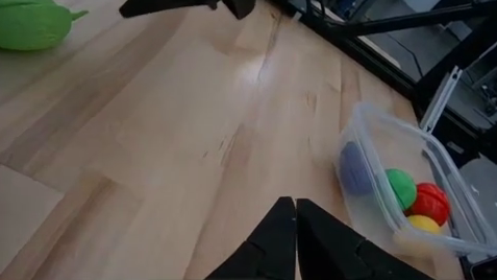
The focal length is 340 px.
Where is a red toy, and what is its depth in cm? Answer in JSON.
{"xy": [430, 206], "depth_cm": 37.8}
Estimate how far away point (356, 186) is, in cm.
35.5
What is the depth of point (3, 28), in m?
0.237
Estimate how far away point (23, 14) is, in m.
0.239
